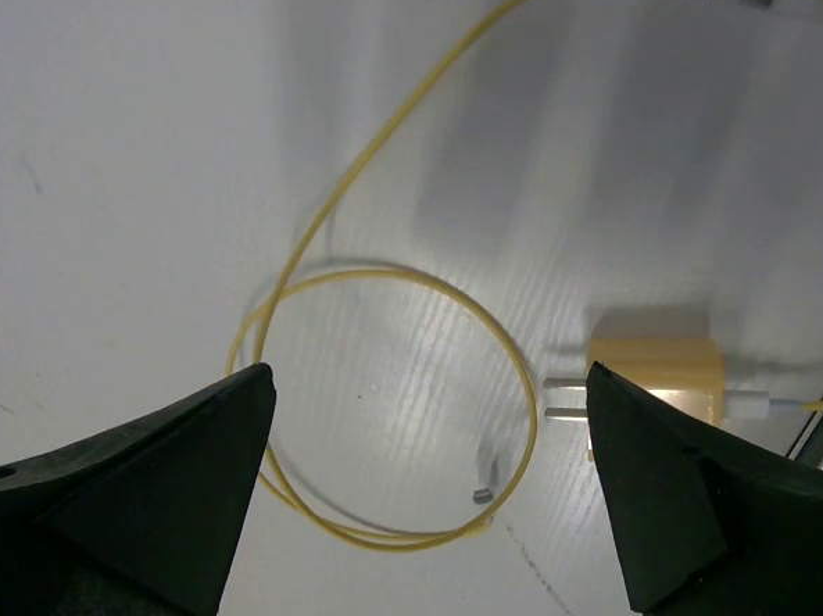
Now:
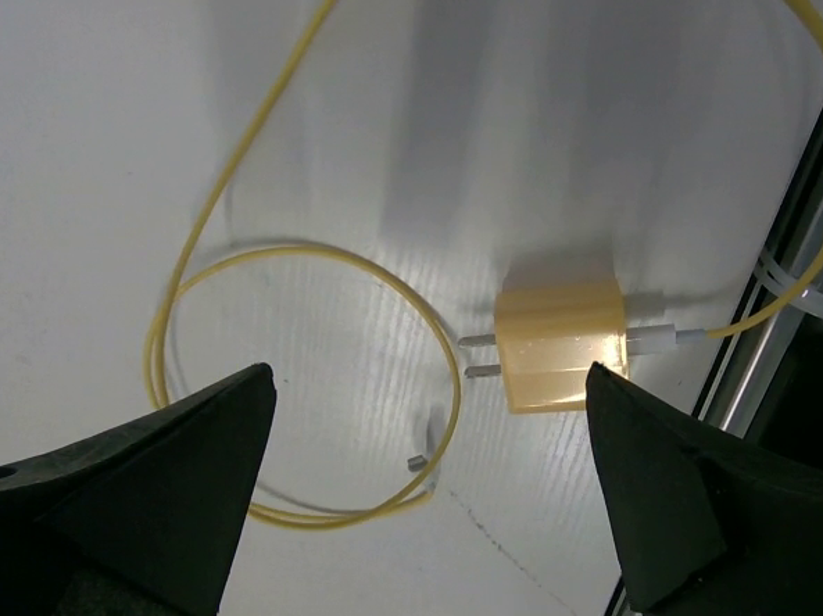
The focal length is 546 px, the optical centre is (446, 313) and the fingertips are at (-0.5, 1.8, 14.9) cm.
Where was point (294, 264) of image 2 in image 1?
[387, 287]
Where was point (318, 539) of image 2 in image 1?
[370, 556]
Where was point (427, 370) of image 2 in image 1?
[503, 405]
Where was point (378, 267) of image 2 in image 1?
[469, 299]
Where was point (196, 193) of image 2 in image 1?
[296, 209]
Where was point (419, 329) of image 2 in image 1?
[502, 363]
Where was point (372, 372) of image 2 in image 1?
[449, 400]
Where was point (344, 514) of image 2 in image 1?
[400, 534]
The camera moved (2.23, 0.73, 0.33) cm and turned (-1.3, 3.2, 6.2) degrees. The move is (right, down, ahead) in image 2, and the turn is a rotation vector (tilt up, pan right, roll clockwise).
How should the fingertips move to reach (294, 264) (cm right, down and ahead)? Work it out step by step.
Match in image 1: (387, 287)
Lens distortion: small
Corrected for the turn = (387, 287) rotated by (1.3, -3.2, -6.2) degrees = (353, 283)
Disparity in x = 353 - 294 = 59 px
Pixels from centre = 353 - 446 = -93 px
Depth = (focal length * move right - pixels from centre * move ahead) / disparity = (546 * 2.23 - (-93) * 0.33) / 59 = (1217.58 - (-30.69)) / 59 = 1248.27 / 59 = 21.2 cm
Right of the camera = (x - centre x) * depth / focal length = (294 - 446) * 21.2 / 546 = -5.9 cm
Down from the camera = (y - centre y) * depth / focal length = (264 - 313) * 21.2 / 546 = -1.9 cm
Offset = (right, down, depth) - fingertips = (-5.9, -1.9, 21.2) - (-0.5, 1.8, 14.9) = (-5.4, -3.7, 6.3) cm
If I closed now, would that point be between the fingertips? no
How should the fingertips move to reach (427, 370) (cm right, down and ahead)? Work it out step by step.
Match in image 1: (503, 405)
Lens distortion: small
Corrected for the turn = (503, 405) rotated by (1.3, -3.2, -6.2) degrees = (481, 387)
Disparity in x = 481 - 427 = 54 px
Pixels from centre = 481 - 446 = 35 px
Depth = (focal length * move right - pixels from centre * move ahead) / disparity = (546 * 2.23 - 35 * 0.33) / 54 = (1217.58 - 11.55) / 54 = 1206.03 / 54 = 22.3 cm
Right of the camera = (x - centre x) * depth / focal length = (427 - 446) * 22.3 / 546 = -0.8 cm
Down from the camera = (y - centre y) * depth / focal length = (370 - 313) * 22.3 / 546 = 2.3 cm
Offset = (right, down, depth) - fingertips = (-0.8, 2.3, 22.3) - (-0.5, 1.8, 14.9) = (-0.3, 0.5, 7.4) cm
If I closed now, would that point be between the fingertips? no
